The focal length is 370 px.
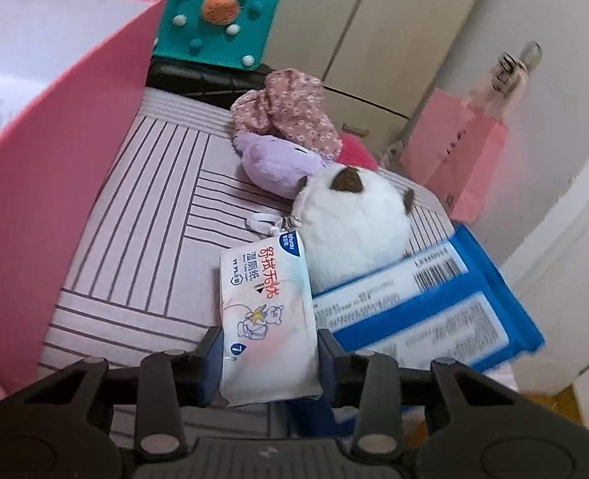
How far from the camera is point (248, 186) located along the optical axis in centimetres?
27.6

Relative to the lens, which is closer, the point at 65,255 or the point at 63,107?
the point at 63,107

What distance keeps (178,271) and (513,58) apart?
38.71 inches

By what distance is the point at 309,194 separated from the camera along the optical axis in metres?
0.212

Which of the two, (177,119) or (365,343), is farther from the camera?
(177,119)

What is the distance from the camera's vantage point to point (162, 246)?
0.202 meters

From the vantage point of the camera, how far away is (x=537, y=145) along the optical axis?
2.174 feet

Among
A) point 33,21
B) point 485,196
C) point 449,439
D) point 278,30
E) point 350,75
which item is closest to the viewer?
point 449,439

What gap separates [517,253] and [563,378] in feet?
3.016

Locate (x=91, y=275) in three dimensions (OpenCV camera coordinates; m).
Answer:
(-0.103, 0.018, 0.167)

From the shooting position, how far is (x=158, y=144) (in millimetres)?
269

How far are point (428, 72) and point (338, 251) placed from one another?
3.544 feet

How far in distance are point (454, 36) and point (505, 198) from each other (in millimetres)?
580

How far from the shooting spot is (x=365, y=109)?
3.659ft

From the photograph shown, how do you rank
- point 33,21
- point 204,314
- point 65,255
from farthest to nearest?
point 33,21 → point 204,314 → point 65,255

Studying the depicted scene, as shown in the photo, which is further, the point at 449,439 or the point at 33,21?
the point at 33,21

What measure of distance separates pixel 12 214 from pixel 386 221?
0.567ft

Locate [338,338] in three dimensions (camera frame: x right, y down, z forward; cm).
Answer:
(2.1, 4.6, 16.7)

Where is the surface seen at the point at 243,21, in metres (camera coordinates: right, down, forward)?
(-0.101, -0.472, 0.696)

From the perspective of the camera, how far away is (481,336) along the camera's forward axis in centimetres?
14.4

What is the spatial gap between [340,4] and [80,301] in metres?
0.997

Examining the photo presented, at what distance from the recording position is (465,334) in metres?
0.148

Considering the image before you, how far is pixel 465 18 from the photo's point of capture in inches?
35.89
